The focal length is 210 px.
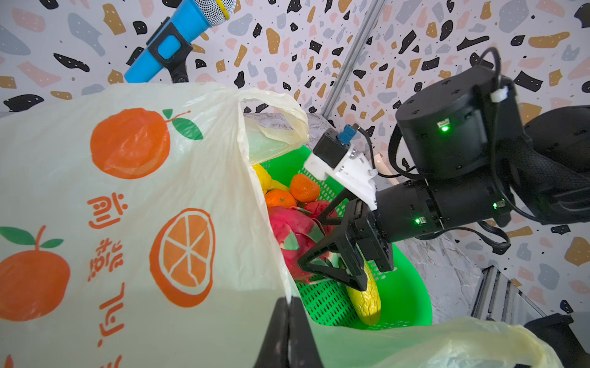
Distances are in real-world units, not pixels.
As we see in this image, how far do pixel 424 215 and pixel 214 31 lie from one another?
0.533 m

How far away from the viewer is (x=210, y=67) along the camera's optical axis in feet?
1.643

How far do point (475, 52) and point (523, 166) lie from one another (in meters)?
0.593

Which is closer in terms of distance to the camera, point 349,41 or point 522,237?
point 522,237

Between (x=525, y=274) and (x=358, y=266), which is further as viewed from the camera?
(x=525, y=274)

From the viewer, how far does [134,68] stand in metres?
0.269

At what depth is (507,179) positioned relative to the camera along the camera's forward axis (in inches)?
6.54

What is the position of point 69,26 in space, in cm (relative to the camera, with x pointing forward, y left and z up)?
(33.3, 35.9, 25.7)

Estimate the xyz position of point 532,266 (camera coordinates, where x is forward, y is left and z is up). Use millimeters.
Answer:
(541, -637, -176)

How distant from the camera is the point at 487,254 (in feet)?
1.973

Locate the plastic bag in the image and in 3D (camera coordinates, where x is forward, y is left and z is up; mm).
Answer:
(143, 191), at (168, 121, 3)

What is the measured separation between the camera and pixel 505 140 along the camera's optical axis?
0.487 feet

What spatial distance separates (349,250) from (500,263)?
681 mm

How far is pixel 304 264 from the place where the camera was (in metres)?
0.249

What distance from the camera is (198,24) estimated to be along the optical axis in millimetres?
259

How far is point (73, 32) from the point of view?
1.115 ft

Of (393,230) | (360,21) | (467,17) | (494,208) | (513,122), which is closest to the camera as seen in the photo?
(513,122)

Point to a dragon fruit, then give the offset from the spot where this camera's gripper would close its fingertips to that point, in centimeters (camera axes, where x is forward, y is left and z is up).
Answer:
[293,235], offset (18.5, -0.4, -0.1)

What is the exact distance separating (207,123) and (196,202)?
2.71 inches
